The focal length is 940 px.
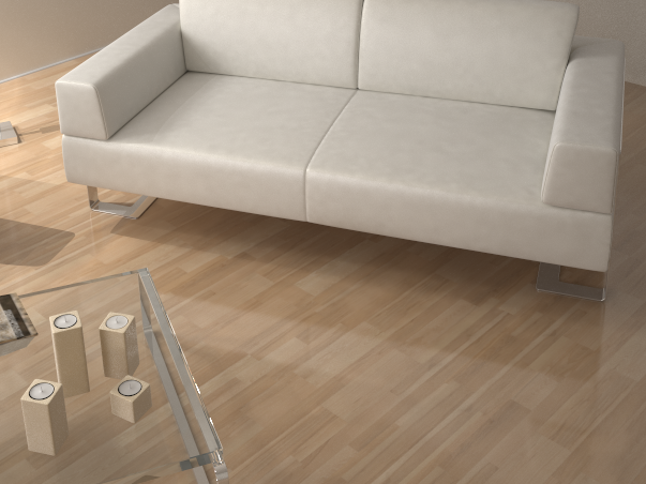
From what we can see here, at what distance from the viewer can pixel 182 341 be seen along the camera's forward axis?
9.30ft

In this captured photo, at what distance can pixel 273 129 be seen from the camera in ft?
10.2

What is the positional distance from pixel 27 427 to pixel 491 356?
1306mm

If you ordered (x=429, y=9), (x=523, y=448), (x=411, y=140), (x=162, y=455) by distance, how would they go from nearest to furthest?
(x=162, y=455)
(x=523, y=448)
(x=411, y=140)
(x=429, y=9)

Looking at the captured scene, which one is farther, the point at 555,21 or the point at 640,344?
the point at 555,21

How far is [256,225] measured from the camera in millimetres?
3370

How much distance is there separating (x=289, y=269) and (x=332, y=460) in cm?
82

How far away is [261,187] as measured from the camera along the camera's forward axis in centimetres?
299

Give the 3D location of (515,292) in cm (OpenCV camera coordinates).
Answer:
(59, 14, 304)

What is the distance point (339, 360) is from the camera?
2770 mm

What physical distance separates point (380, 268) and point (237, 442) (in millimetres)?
866

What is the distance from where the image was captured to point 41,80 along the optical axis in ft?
14.8

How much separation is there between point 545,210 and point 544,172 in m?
0.11

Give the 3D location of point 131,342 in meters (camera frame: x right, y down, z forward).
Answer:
(-0.45, 0.23, 2.28)

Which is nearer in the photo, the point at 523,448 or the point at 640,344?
the point at 523,448

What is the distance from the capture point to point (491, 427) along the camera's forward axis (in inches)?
101

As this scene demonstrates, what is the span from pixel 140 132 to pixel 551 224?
1.34m

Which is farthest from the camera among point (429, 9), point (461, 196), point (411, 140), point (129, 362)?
point (429, 9)

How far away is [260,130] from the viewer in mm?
3105

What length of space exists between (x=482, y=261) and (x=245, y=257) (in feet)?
2.53

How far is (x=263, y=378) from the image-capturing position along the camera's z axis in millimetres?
2702

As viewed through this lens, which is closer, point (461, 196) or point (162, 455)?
point (162, 455)

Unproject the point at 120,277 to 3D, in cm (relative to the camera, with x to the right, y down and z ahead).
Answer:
(-56, 10, 266)
